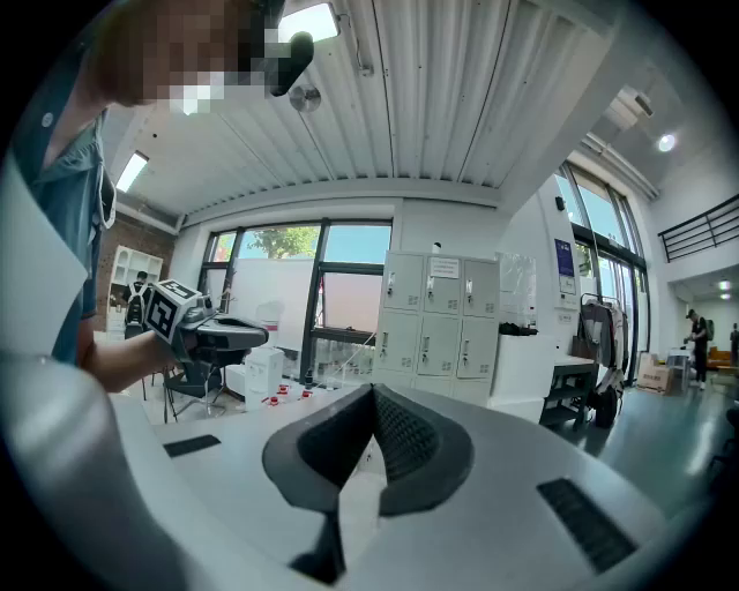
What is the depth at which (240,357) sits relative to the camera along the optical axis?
0.820 ft

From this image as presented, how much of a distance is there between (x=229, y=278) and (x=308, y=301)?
1.712m

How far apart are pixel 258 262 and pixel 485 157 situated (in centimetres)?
333.6

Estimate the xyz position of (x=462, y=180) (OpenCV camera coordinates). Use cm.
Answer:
(108.9, -141.3, 172.9)

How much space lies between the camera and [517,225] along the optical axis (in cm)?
172.0

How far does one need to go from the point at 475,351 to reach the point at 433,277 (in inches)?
25.75

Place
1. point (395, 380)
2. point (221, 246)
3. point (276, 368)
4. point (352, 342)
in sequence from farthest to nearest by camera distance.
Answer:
1. point (221, 246)
2. point (352, 342)
3. point (276, 368)
4. point (395, 380)

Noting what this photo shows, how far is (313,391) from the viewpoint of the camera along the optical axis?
1795 mm

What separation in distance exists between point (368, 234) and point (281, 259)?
1.352 metres

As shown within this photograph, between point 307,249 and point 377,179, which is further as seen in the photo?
point 307,249

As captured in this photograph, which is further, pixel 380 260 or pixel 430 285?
pixel 380 260

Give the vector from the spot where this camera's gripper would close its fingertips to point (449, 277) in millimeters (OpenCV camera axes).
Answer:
(613, -210, 1180)

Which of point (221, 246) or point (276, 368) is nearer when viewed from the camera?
point (276, 368)

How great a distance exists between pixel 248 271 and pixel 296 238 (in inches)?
38.62

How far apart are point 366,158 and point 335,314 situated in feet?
6.290

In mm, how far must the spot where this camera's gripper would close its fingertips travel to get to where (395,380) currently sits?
1284

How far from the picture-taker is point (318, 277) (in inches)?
88.21

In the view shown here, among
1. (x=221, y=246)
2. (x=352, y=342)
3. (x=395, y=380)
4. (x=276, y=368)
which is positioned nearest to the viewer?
(x=395, y=380)

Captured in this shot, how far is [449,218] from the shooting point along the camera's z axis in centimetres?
185.1

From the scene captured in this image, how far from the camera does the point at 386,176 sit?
6.178 feet

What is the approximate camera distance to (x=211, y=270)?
2.647m

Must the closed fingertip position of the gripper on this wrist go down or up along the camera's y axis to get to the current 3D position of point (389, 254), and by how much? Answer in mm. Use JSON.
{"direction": "up", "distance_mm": 404}

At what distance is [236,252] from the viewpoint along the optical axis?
2595 millimetres

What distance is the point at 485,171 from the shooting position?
1.494m

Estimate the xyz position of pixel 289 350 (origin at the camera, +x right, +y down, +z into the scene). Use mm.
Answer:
(-1127, 718, 2190)

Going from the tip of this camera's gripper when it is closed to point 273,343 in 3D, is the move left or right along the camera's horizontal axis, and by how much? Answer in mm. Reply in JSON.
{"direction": "left", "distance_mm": 1099}

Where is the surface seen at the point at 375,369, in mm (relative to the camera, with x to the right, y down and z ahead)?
(29, 553, 1273)
